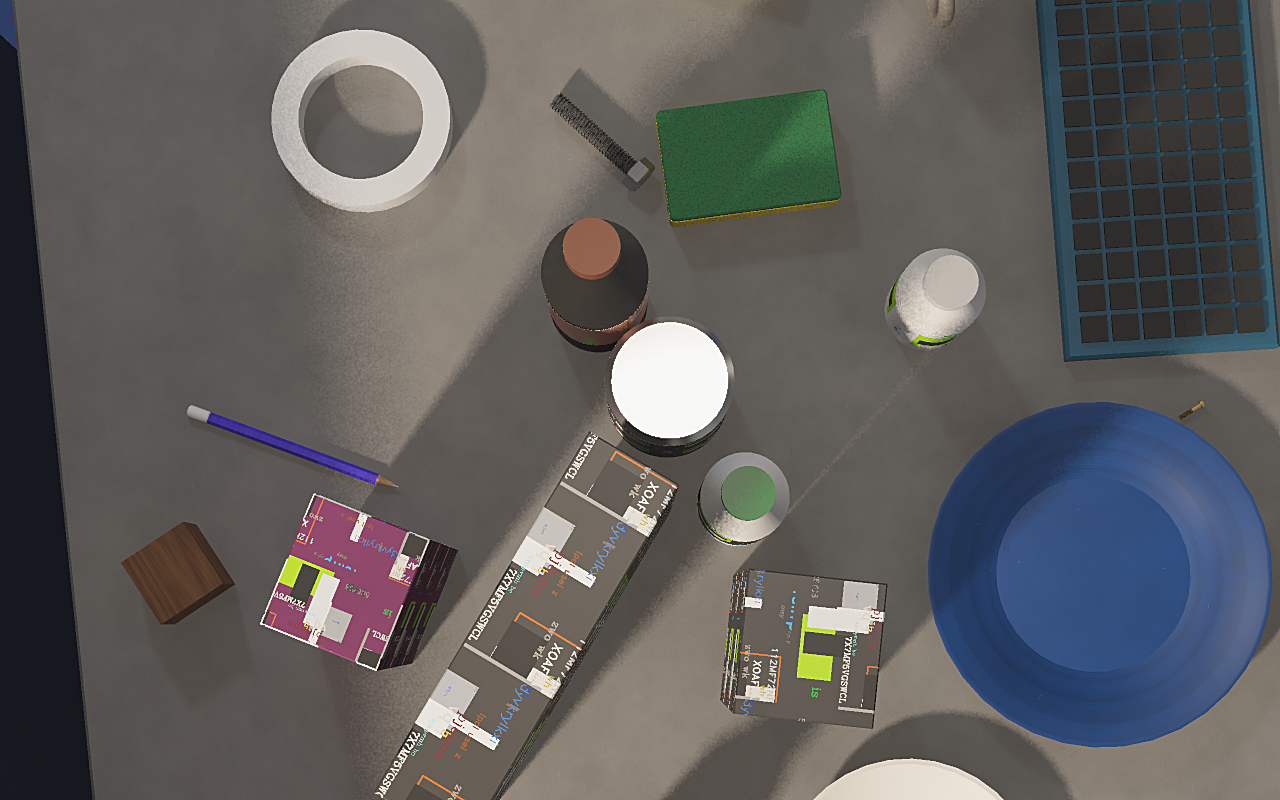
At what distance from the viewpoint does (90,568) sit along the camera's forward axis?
146.7 centimetres

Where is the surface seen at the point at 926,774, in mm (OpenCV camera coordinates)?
(170, 223, 1437)

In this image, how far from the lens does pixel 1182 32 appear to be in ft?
4.858

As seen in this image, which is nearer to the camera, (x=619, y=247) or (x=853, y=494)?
(x=619, y=247)

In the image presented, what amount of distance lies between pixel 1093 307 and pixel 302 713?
538 mm

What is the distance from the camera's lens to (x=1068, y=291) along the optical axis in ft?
4.821

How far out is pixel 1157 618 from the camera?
4.795 ft

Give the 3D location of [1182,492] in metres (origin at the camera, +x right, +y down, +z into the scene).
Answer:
(0.329, 0.056, 1.463)

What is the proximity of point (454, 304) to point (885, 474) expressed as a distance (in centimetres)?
28.3

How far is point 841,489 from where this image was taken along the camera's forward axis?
1472 mm

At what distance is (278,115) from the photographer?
4.817 ft

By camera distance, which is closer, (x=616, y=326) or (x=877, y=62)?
(x=616, y=326)

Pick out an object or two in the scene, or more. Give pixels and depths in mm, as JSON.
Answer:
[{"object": "can", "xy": [669, 386], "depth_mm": 1367}, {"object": "block", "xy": [178, 573], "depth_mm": 1424}]

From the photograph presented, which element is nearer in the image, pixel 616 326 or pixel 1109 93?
pixel 616 326

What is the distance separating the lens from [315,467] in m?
1.473

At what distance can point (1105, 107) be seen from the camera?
1476mm

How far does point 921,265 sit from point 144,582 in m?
0.491

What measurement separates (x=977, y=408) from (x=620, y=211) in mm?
250
